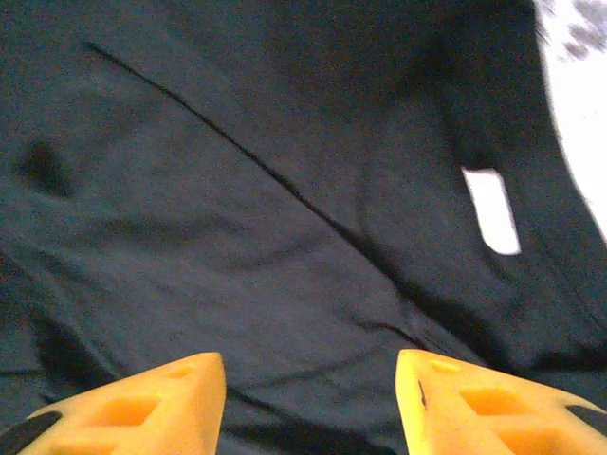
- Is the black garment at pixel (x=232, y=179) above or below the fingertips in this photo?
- above
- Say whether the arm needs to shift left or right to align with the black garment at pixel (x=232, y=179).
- left
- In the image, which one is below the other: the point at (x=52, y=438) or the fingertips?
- the point at (x=52, y=438)
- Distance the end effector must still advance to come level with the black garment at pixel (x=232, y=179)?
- 11.1 cm
